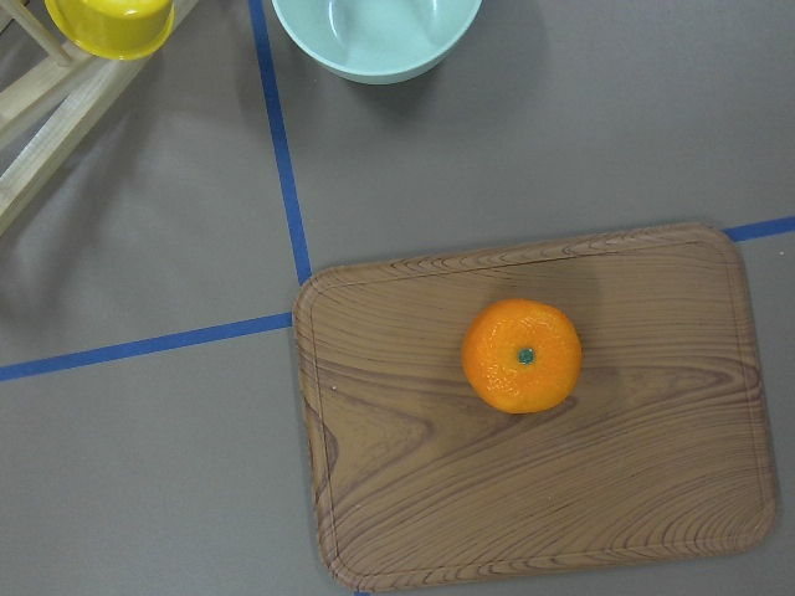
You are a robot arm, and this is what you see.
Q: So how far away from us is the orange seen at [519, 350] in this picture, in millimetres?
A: 328 mm
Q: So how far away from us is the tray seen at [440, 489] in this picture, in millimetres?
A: 370 mm
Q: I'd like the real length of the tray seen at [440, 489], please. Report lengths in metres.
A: 0.296 m
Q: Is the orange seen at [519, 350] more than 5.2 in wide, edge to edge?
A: nope
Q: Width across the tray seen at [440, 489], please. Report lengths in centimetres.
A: 20.8 cm
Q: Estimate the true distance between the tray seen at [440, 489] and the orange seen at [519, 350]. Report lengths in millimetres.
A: 110 mm
